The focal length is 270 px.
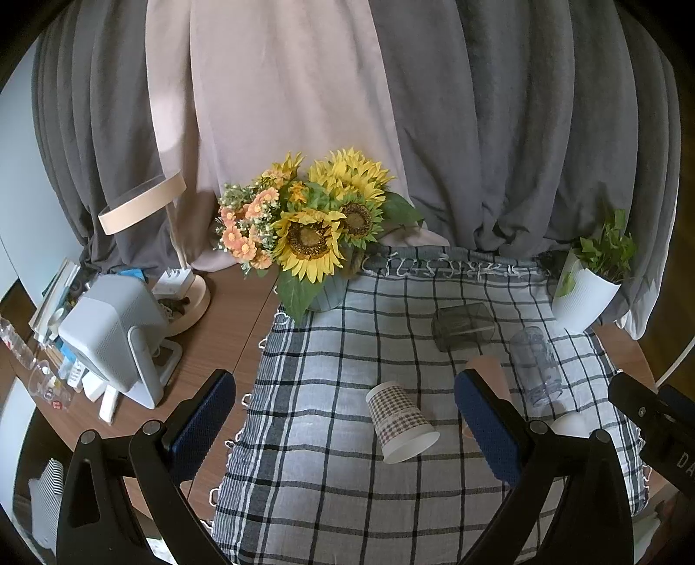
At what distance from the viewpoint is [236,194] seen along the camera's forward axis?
0.971 feet

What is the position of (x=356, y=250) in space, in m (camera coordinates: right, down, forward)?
(0.021, -0.075, 0.442)

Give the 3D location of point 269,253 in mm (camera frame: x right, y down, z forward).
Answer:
(-89, -50, 309)

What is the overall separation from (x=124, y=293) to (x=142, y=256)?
1.391 feet

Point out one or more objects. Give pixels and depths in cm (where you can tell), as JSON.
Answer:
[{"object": "green plant", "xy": [584, 300]}, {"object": "clear plastic cup", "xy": [536, 367]}, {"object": "plaid paper cup", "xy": [399, 422], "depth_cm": 27.2}, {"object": "blue-grey pot", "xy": [330, 293], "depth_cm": 46.0}, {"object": "dark smoky glass", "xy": [462, 325]}]

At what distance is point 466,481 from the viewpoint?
25.3 centimetres

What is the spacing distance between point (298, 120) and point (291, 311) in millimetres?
334

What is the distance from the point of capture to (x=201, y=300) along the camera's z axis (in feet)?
1.615

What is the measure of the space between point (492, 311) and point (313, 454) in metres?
0.414

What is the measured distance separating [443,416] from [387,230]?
0.394 m

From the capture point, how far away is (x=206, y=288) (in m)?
0.522

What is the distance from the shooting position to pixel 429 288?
0.527 metres

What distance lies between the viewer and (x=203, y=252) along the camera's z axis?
0.620 m

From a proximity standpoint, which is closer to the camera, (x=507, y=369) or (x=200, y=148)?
(x=507, y=369)

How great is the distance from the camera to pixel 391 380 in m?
0.380

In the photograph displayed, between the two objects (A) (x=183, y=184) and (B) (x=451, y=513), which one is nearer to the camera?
(B) (x=451, y=513)

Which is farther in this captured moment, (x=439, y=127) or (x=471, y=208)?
(x=471, y=208)

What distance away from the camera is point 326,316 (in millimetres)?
483
